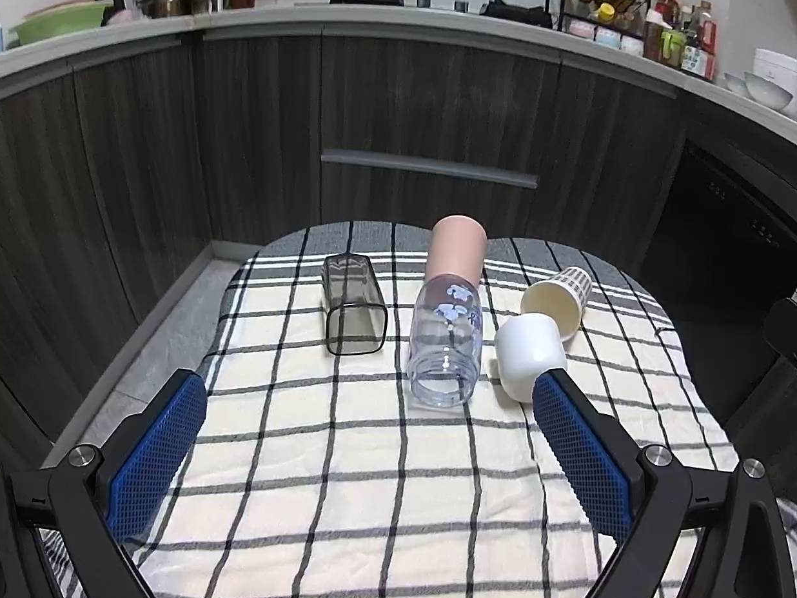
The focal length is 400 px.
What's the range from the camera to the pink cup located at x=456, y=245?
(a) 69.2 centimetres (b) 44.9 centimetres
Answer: (b)
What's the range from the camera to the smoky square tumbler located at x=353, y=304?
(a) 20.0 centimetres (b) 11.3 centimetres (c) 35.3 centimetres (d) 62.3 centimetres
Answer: (c)
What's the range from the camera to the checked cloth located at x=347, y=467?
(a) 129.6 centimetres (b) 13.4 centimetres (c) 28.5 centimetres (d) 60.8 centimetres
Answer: (c)
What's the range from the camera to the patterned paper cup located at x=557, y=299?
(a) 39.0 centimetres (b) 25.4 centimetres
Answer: (a)
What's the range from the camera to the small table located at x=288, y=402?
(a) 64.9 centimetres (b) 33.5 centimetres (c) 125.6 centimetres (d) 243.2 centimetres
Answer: (b)
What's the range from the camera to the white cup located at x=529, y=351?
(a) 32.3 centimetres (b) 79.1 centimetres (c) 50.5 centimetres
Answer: (a)
